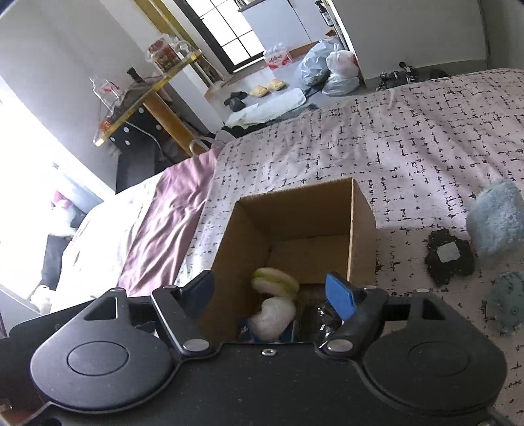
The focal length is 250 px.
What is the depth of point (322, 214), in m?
0.279
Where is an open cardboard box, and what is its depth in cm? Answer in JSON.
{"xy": [360, 213], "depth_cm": 21.7}
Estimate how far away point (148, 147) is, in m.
1.174
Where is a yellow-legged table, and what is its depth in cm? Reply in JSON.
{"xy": [147, 95], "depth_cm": 61.2}
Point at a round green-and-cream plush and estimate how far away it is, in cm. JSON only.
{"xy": [274, 282], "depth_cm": 26.2}
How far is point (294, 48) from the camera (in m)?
2.080
